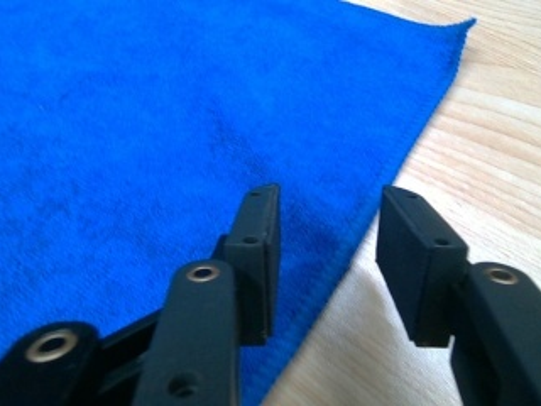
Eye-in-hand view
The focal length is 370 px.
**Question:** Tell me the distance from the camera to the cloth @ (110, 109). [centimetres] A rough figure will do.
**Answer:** It's 17 cm away.

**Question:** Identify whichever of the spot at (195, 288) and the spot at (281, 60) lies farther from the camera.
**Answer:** It's the spot at (281, 60).

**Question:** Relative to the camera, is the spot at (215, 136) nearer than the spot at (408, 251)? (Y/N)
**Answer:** N

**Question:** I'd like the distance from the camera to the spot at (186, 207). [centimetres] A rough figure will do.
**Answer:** Roughly 12 cm.

